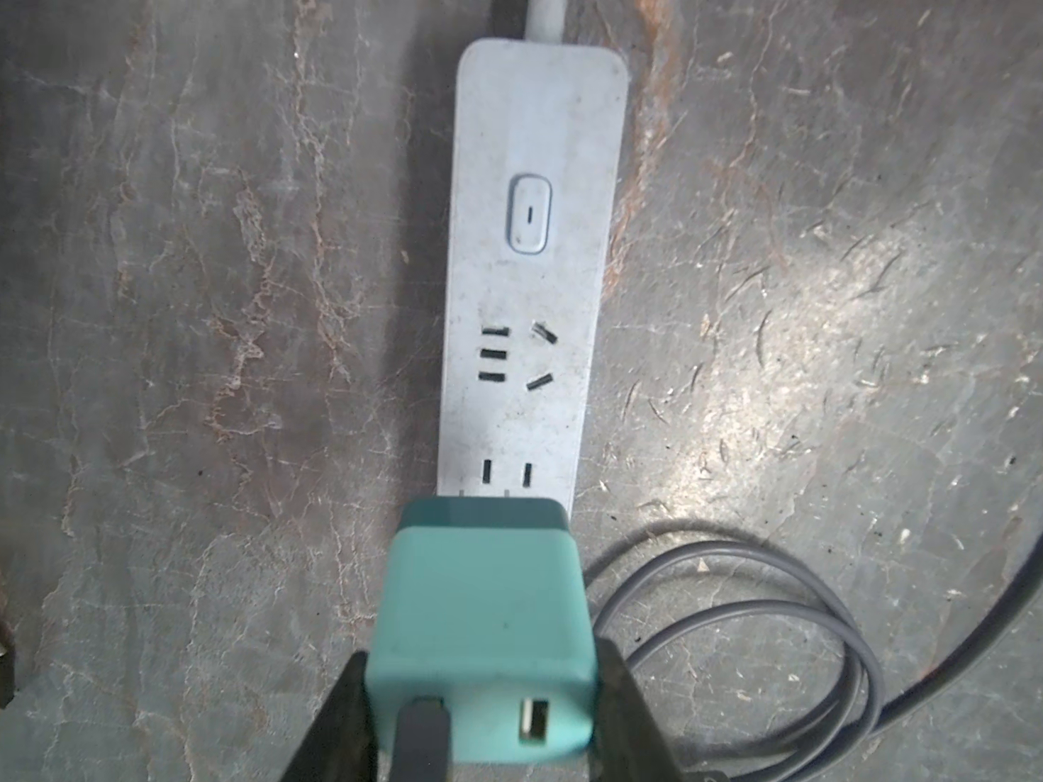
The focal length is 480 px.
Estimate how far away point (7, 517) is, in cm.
19.1
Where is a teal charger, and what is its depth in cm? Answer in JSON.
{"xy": [486, 645], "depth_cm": 8.0}
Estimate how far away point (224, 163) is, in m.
0.15
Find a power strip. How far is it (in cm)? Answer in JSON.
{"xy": [537, 96], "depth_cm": 12.1}
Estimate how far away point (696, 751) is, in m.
0.22
